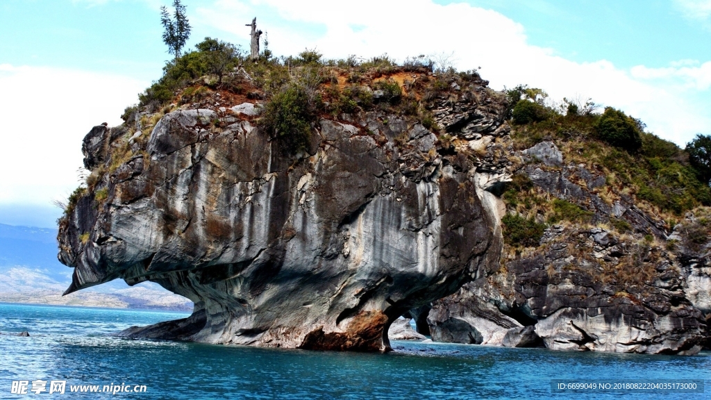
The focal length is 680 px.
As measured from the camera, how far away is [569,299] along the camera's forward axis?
45594 millimetres

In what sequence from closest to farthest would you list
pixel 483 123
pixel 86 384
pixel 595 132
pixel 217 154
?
pixel 86 384 → pixel 217 154 → pixel 483 123 → pixel 595 132

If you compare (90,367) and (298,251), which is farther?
(298,251)

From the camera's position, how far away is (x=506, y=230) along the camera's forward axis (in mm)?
47219

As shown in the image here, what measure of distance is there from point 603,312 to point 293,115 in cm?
2453

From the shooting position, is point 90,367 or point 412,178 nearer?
point 90,367

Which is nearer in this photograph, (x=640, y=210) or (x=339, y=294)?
(x=339, y=294)

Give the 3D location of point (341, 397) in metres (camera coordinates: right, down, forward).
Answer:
(-0.44, 6.42, 21.94)

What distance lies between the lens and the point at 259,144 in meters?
35.7

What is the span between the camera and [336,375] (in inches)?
1050

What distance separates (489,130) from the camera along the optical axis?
44188mm

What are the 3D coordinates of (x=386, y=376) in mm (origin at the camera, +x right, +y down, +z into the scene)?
(1267, 7219, 27688)

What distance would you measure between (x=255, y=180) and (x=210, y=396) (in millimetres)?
15900

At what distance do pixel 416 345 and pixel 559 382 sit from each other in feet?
75.6

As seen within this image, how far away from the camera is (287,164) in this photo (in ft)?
119

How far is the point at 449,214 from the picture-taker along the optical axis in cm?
3894

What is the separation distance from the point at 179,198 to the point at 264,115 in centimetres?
652

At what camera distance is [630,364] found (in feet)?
119

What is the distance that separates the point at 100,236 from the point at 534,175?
1296 inches

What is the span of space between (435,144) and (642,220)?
65.6ft

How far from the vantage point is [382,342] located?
128 feet

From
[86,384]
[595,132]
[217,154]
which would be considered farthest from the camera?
[595,132]

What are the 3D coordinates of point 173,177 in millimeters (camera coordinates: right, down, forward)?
(-8977, -1116, 33375)
